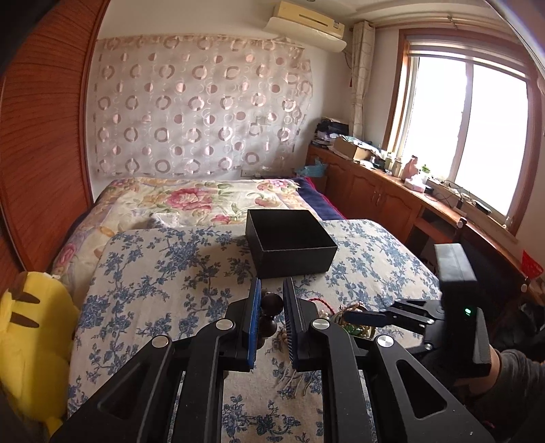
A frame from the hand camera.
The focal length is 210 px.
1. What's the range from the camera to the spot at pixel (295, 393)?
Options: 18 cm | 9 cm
18 cm
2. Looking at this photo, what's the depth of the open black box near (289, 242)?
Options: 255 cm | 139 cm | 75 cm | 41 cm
41 cm
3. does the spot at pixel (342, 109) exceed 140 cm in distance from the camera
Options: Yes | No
Yes
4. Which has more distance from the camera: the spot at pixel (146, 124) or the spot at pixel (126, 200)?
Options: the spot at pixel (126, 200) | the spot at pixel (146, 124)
the spot at pixel (146, 124)
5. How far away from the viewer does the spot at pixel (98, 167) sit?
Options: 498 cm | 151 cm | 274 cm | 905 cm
151 cm
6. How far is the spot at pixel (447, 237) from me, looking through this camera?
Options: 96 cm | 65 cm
96 cm
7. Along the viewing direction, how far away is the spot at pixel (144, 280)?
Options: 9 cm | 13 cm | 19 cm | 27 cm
27 cm
